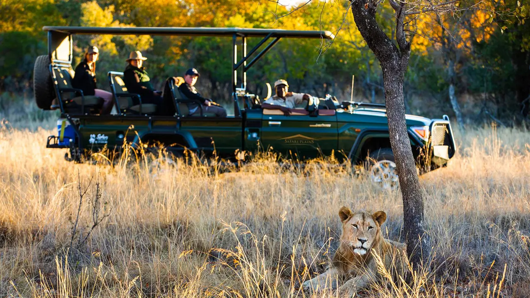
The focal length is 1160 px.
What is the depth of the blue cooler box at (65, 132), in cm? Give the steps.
Endpoints: (65, 118), (67, 147)
Physical span ≈ 41.5 cm
Span in pixels = √((67 - 65)² + (147 - 118)²) = 29 px
Depth = focal length · physical span / span in pixels = 1160 · 41.5 / 29 = 1660.0 cm
